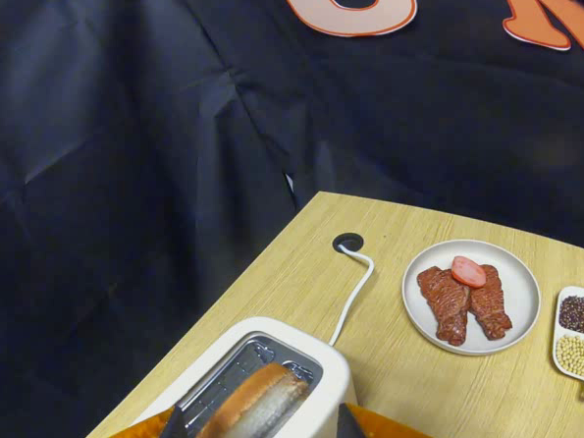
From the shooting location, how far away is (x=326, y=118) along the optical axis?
838 mm

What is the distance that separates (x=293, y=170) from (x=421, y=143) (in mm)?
413

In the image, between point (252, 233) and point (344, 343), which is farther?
point (252, 233)

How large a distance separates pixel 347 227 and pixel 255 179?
443mm

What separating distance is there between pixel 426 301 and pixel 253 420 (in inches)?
12.84

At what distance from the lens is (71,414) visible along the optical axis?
1.874ft

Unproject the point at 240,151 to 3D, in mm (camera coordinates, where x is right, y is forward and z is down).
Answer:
(-142, 915, -228)

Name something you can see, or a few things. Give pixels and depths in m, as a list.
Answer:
- wooden table [505, 406]: 0.246 m

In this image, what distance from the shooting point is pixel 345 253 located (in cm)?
54.1

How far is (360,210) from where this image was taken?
643mm

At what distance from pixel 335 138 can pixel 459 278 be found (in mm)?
599

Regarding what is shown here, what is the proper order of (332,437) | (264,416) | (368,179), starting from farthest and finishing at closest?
1. (368,179)
2. (332,437)
3. (264,416)

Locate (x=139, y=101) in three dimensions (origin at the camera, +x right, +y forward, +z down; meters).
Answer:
(-0.374, 0.723, -0.370)

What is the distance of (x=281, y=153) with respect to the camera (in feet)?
3.11

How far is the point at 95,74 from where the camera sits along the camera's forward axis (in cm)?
59.5

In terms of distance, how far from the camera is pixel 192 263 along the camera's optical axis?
935 mm

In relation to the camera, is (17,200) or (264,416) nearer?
(264,416)

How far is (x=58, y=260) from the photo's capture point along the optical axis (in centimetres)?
59.5
